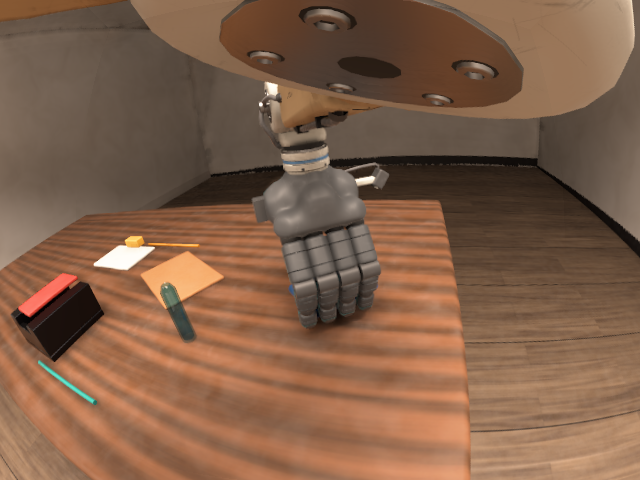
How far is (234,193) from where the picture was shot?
4.073m

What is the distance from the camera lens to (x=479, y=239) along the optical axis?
2.149m

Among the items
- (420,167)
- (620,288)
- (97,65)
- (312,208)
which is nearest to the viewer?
(312,208)

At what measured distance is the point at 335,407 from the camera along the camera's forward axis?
32.6 cm

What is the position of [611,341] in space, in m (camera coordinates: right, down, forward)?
(1.482, 0.516, 1.028)

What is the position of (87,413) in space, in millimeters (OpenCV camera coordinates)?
(-337, 251, 312)

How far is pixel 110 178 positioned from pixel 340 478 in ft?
13.426

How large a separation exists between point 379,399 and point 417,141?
4294 mm

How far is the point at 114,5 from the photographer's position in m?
2.171

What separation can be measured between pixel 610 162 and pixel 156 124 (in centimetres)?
547.9

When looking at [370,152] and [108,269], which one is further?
[370,152]

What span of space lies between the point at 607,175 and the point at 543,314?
1841mm

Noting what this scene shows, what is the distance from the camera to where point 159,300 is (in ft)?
1.823

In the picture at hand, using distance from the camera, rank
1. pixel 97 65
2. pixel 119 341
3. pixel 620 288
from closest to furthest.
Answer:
pixel 119 341 < pixel 620 288 < pixel 97 65

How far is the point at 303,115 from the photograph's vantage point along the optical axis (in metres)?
0.215

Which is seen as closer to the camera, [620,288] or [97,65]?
[620,288]

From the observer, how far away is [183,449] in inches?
11.00

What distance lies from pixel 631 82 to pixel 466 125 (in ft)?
8.279

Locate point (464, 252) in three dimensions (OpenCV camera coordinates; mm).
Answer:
(1012, 88, 2022)

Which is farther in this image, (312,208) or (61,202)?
(61,202)

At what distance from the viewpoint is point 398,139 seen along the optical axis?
4.167 metres

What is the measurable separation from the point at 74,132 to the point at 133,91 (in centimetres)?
113.5

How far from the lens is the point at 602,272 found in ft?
4.906
